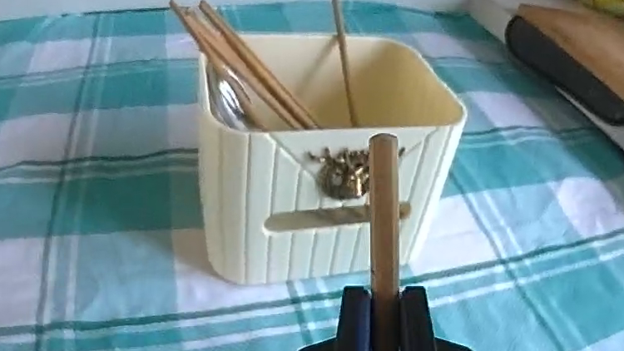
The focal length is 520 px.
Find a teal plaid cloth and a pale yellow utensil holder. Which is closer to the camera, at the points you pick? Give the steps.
Teal plaid cloth: pixel (7, 294), depth ≈ 27.4 cm
Pale yellow utensil holder: pixel (274, 223), depth ≈ 31.2 cm
Depths: 27.4 < 31.2
Answer: teal plaid cloth
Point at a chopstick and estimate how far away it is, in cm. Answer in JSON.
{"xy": [233, 39], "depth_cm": 34.3}
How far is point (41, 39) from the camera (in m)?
0.537
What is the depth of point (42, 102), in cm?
44.3
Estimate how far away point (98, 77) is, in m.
0.496
